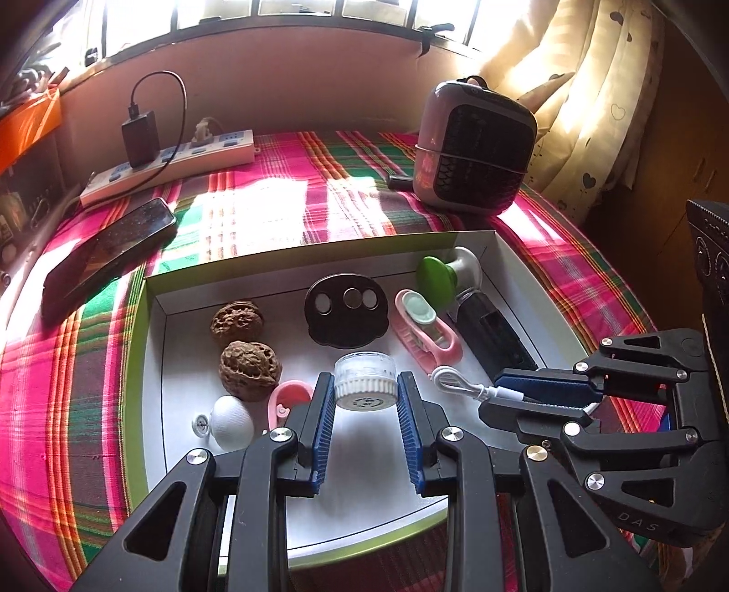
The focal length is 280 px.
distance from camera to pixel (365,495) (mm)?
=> ~107 mm
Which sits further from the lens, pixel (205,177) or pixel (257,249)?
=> pixel (205,177)
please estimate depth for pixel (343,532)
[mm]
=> ~94 mm
